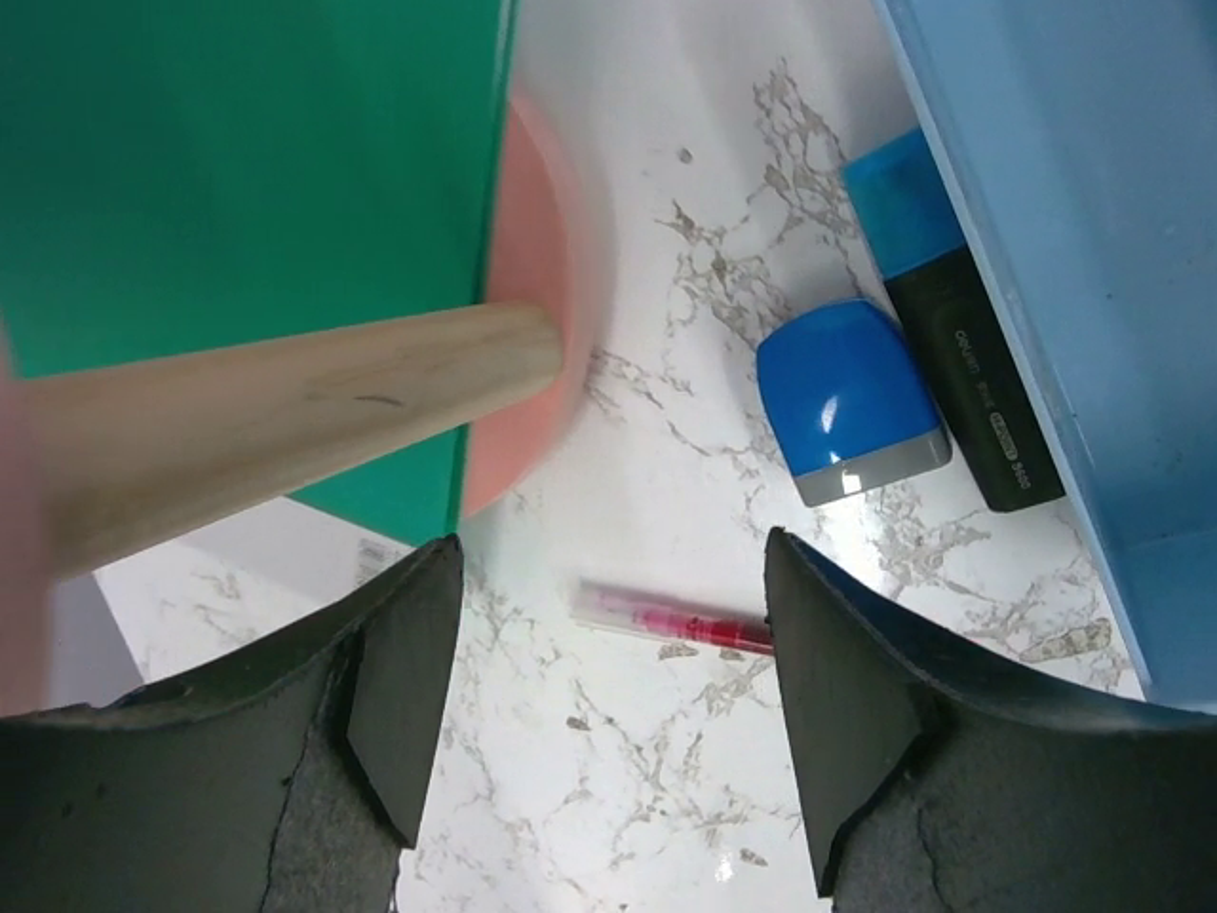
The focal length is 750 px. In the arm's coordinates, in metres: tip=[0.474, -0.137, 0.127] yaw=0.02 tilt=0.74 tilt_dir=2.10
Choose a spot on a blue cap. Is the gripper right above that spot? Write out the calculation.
Blue cap: pixel (894, 185)
Spot straight below the gripper: (749, 443)
Offset right in the picture ≈ 0.042 m
Offset up in the picture ≈ 0.076 m
Picture right, in the arm's axes = (cos(yaw), sin(yaw)) = (cos(0.02), sin(0.02)) = (1.000, 0.020)
Picture up, in the arm's axes = (-sin(yaw), cos(yaw)) = (-0.020, 1.000)
Move = offset right × picture right + offset up × picture up = 0.042 × (1.000, 0.020) + 0.076 × (-0.020, 1.000) = (0.040, 0.077) m
Target = tip + move = (0.474, -0.137) + (0.040, 0.077) = (0.514, -0.060) m
Length of the move = √(0.040² + 0.077²) = 0.087 m
Lined up (within 0.02 m)? 0.087 ≥ 0.02, so no
